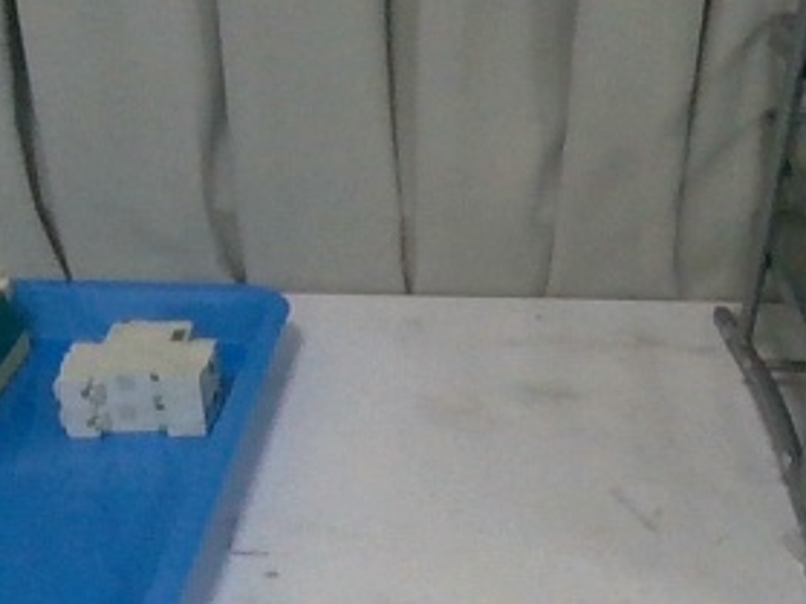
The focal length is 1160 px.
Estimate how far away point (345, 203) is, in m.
0.71
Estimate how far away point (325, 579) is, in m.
0.52
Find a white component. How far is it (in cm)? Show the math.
Position in the image: (148, 377)
Edges: (55, 381), (214, 377)
Size in pixels = √((214 − 55)² + (381 − 377)²) = 159 px
True size ≈ 8.2 cm
Depth = focal length × true size ÷ size in pixels = 1160 × 8.2 ÷ 159 = 59.8 cm
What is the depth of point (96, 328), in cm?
70.6
